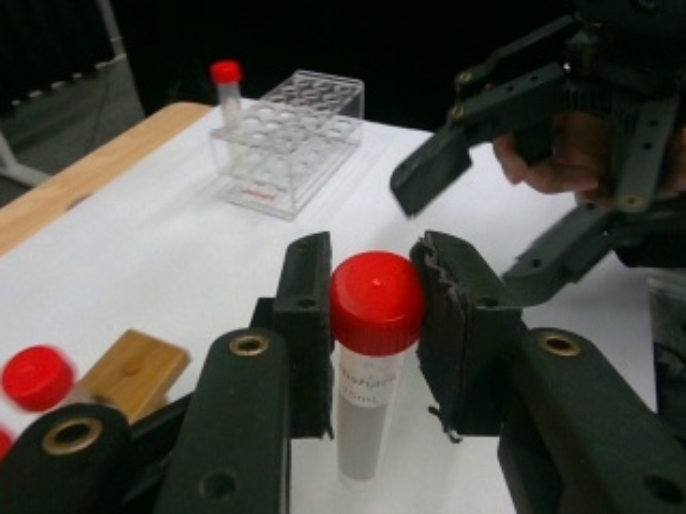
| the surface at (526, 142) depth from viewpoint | 214 millimeters |
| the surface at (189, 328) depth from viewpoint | 333 millimeters |
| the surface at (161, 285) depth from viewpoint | 365 millimeters |
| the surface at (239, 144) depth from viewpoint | 410 millimeters |
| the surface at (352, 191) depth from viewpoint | 460 millimeters |
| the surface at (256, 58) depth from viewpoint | 1162 millimeters |
